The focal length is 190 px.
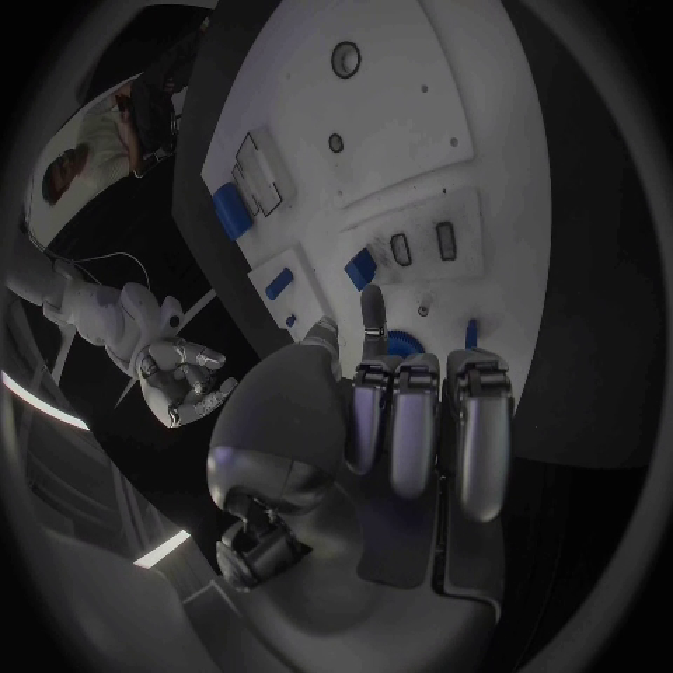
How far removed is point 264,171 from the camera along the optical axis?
0.515 feet

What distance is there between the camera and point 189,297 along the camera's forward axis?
1.355 metres

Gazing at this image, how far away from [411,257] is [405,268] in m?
0.011

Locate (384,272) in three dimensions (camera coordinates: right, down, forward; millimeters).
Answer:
(42, -48, 172)

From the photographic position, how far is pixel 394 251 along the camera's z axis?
0.497ft

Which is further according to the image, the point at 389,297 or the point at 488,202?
the point at 389,297

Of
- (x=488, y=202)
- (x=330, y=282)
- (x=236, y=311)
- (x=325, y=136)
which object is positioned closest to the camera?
(x=488, y=202)

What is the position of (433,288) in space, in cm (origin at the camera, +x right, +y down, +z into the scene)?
(8.5, -3.5, 16.0)

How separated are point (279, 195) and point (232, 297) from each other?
48.3 centimetres

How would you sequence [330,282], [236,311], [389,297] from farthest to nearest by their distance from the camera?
1. [236,311]
2. [330,282]
3. [389,297]

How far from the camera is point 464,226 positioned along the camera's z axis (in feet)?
0.346

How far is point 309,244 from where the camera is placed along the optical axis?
215 mm

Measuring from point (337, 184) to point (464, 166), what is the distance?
0.324 ft

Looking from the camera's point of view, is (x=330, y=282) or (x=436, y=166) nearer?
(x=436, y=166)

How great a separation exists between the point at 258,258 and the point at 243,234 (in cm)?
4.3

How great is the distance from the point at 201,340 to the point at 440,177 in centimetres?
181.2

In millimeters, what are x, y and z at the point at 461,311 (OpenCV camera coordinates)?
(112, -18, 155)

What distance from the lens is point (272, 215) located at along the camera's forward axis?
0.708ft

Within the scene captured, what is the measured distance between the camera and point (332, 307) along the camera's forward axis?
0.267 m

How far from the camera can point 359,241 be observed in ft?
0.542

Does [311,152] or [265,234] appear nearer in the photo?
[311,152]

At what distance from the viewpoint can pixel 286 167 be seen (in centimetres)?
16.2

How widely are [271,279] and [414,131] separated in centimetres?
25.4
